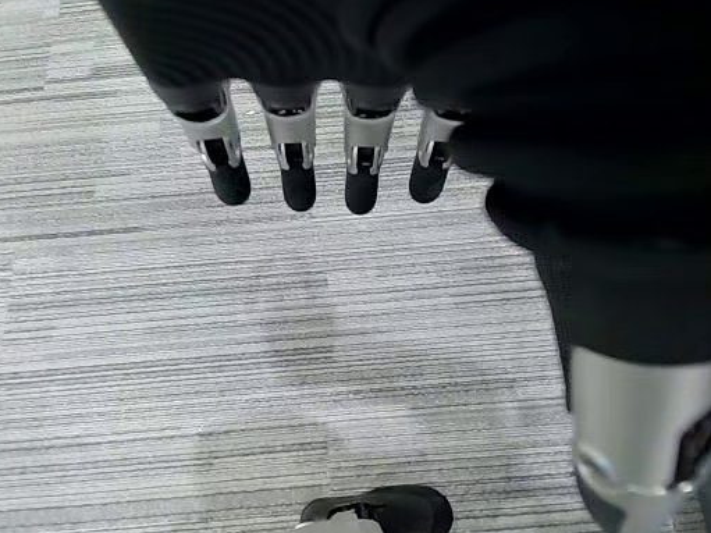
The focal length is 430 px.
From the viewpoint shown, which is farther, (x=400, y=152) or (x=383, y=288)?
(x=400, y=152)

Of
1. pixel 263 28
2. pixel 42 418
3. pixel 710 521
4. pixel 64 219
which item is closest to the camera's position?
pixel 263 28

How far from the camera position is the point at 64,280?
2.090 ft

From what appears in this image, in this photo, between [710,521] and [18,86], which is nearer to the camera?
[710,521]

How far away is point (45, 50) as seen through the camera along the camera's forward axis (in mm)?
817

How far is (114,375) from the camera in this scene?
582 mm

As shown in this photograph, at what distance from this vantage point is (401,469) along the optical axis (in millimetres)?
536

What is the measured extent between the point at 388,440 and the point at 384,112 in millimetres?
500

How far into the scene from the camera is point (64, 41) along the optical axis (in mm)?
826

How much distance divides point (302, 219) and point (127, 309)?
11.17 inches

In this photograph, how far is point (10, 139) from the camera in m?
0.737

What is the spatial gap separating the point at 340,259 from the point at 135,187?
1.134 feet

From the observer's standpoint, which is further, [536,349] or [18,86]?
[18,86]

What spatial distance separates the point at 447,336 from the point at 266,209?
1.102ft

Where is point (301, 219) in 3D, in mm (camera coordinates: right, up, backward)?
(-84, 72, -678)

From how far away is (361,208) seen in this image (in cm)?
19.2

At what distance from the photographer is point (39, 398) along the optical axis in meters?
0.570

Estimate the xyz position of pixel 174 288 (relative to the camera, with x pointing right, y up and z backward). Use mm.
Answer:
(-263, -33, -633)

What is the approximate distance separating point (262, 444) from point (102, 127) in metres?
0.584

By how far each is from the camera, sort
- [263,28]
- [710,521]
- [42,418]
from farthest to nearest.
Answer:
[42,418], [710,521], [263,28]

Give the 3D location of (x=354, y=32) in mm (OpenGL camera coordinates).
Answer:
(0, 35, -68)

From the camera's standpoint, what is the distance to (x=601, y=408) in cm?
6.1

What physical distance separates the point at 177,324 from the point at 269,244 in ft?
0.574
